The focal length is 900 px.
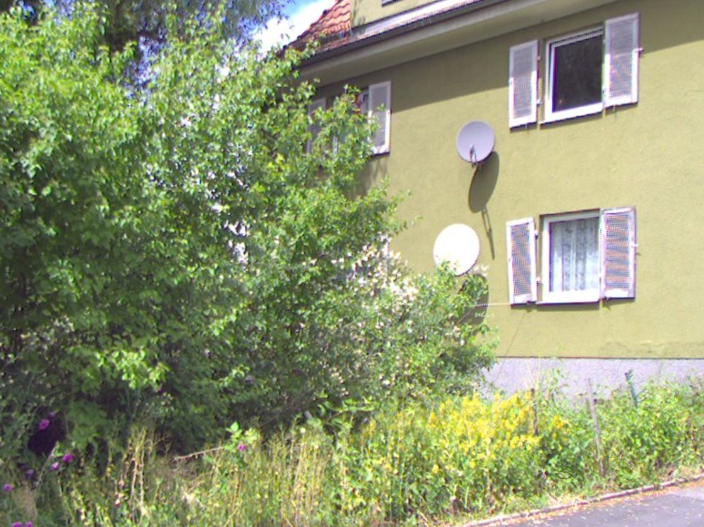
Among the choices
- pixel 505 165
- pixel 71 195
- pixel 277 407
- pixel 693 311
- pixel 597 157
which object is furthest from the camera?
pixel 505 165

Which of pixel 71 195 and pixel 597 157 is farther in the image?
pixel 597 157

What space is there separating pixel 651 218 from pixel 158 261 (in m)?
9.14

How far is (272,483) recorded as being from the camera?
21.4ft

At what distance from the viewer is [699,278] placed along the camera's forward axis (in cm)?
1351

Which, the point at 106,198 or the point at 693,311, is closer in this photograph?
the point at 106,198

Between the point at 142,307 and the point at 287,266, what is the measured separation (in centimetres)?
262

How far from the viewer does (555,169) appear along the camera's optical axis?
15002mm

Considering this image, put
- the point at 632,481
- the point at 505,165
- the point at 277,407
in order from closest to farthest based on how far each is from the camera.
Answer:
the point at 277,407
the point at 632,481
the point at 505,165

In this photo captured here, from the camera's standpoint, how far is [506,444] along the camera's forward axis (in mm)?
8964

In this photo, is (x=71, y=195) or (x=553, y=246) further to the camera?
(x=553, y=246)

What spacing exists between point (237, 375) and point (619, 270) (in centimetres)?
784

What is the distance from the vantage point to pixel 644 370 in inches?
545

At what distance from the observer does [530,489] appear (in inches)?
346

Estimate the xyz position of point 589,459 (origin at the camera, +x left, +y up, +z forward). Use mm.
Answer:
(-2399, -1964, 9743)

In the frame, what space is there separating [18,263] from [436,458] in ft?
12.9

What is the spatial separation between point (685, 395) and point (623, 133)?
13.1 feet

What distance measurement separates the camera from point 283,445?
7.69 metres

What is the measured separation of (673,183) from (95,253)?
9641mm

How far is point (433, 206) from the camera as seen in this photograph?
53.7ft

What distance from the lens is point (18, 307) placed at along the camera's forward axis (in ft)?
23.3

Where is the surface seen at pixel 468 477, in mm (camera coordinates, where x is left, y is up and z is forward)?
(-999, -1817, 8119)

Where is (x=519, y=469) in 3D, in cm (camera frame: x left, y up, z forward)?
(-155, -189, 882)
